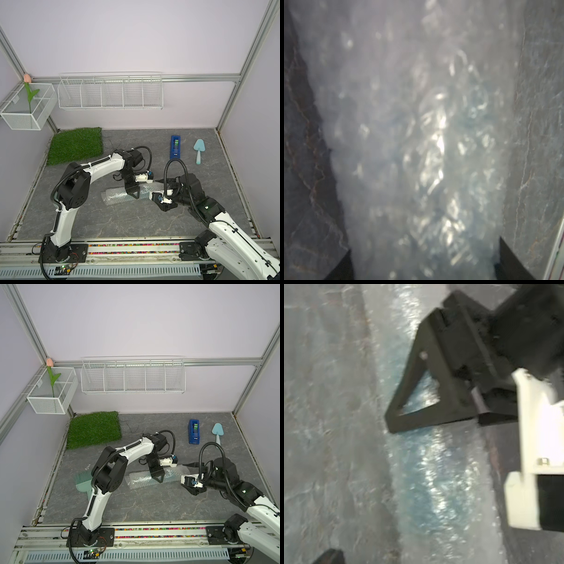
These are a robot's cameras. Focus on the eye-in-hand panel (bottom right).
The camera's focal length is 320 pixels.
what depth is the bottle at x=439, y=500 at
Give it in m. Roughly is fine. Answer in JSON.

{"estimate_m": 0.23}

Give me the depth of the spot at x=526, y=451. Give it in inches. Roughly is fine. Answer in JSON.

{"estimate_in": 7}

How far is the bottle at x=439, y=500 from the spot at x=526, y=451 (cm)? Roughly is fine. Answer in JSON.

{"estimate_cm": 8}

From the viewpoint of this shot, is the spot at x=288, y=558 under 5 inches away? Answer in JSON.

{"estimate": false}

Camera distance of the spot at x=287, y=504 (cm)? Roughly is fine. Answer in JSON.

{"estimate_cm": 24}

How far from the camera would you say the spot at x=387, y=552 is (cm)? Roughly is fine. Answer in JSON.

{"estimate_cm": 26}

